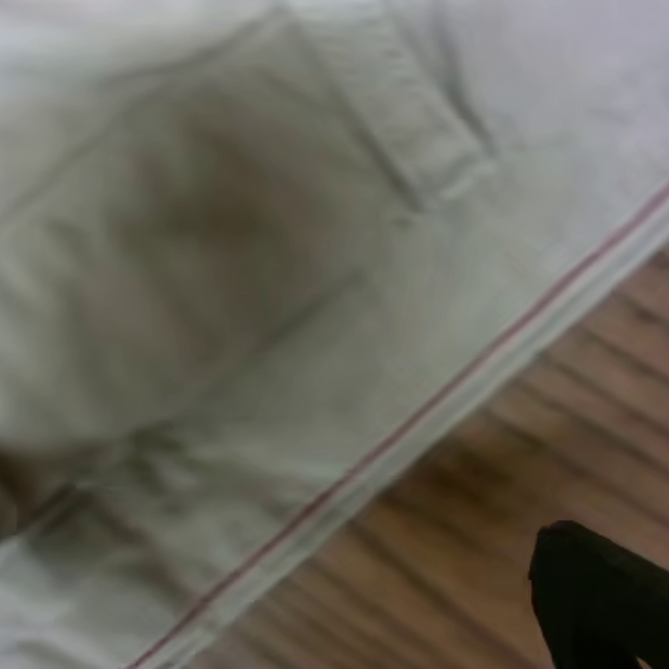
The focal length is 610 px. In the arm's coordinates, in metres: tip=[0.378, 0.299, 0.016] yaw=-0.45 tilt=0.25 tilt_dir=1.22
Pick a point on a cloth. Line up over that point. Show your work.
Cloth: at (194, 233)
Going straight down, the gripper lands at: (251, 489)
Gap right in the image: about -0.011 m
Gap up in the image: about 0.049 m
Image right, in the arm's axes = (cos(yaw), sin(yaw)) = (cos(-0.45), sin(-0.45)) = (0.900, -0.435)
Image up, in the arm's axes = (-sin(yaw), cos(yaw)) = (0.435, 0.900)
Move = gap right * image right + gap up * image up = -0.011 * (0.900, -0.435) + 0.049 * (0.435, 0.900) = (0.011, 0.049) m
Target = tip + move = (0.378, 0.299) + (0.011, 0.049) = (0.389, 0.348) m
Distance to move = sqrt(0.011^2 + 0.049^2) = 0.050 m
Already lined up (within 0.02 m)? 0.050 >= 0.02, so no
